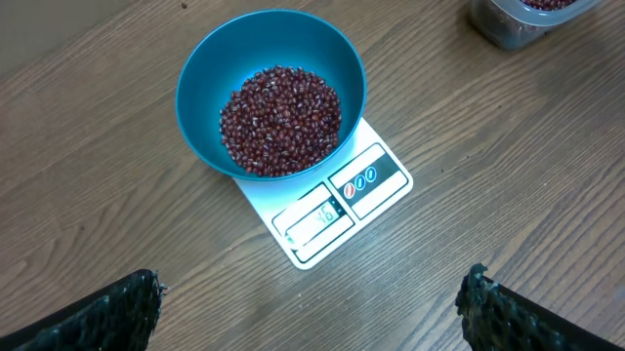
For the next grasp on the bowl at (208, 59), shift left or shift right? left
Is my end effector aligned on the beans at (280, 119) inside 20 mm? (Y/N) N
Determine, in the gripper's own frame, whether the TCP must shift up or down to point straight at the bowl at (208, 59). up
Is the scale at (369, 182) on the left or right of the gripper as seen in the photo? right
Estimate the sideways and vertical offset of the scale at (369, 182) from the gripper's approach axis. 59 mm to the right, 81 mm down
